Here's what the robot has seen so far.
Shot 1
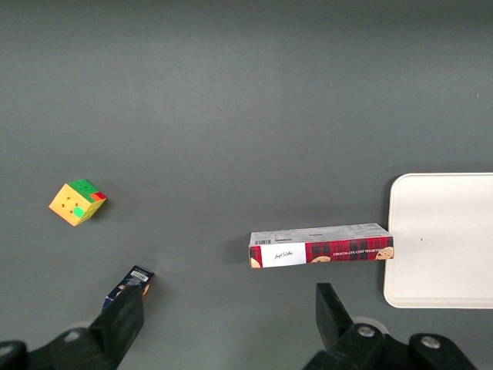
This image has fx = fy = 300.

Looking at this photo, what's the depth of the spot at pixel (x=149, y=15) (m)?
~0.517 m
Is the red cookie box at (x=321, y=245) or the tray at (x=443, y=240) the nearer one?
the red cookie box
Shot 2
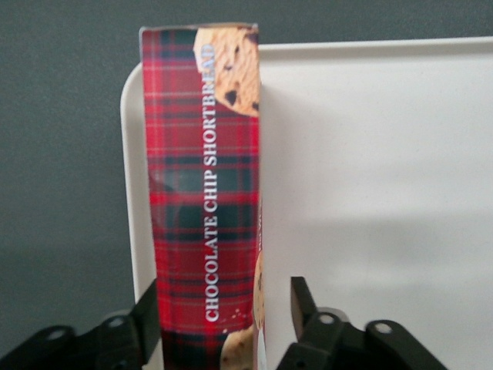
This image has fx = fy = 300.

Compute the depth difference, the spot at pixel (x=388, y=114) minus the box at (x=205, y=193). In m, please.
~0.088 m
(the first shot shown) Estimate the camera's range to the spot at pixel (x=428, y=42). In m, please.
~0.505 m
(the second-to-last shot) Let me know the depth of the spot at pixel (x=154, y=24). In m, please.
~0.519 m
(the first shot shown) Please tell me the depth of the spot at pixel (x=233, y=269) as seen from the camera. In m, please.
~0.590 m
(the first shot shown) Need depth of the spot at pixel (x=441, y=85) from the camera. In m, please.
~0.515 m
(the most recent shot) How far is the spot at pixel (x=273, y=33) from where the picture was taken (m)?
~0.181 m
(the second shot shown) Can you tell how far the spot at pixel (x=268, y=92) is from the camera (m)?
~0.181 m
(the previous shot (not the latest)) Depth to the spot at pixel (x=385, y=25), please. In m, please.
~0.503 m
